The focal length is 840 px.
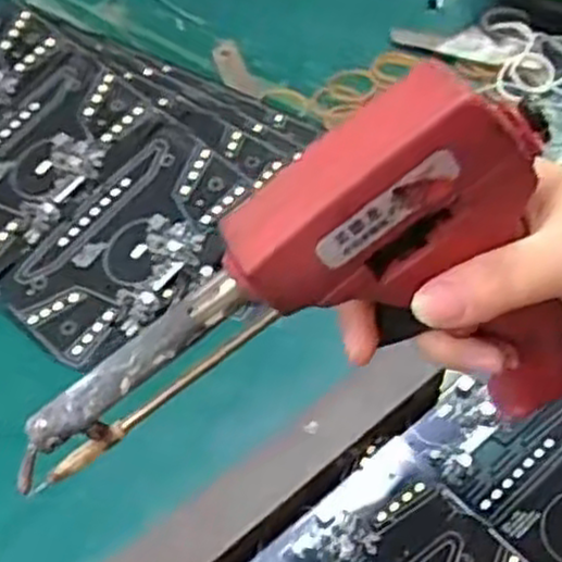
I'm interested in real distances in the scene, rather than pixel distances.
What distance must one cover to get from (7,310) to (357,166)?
25.6 cm

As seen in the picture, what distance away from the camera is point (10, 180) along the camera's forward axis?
46.1 centimetres

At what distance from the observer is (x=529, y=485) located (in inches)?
14.43

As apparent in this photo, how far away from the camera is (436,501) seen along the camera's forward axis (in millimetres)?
361

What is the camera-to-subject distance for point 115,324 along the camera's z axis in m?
0.41

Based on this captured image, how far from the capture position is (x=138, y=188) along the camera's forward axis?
0.45 meters

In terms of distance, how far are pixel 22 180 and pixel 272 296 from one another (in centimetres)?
26.5

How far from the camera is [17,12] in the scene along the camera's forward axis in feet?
1.69

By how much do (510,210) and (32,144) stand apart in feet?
0.98

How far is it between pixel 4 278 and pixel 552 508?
29.2cm

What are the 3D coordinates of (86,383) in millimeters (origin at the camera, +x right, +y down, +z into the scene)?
(-59, 31, 253)

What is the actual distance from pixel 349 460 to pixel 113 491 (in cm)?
10.5

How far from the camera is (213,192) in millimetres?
437

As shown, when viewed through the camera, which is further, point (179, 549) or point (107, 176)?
point (107, 176)

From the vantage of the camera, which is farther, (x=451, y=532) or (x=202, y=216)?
(x=202, y=216)

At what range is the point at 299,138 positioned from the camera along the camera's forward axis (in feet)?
1.59

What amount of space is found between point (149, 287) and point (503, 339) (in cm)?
19.4

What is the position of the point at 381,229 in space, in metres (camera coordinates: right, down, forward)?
(0.028, -0.014, 0.239)

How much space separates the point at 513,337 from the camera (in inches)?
11.44

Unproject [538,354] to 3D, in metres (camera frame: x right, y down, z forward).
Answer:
(0.092, 0.026, 0.296)
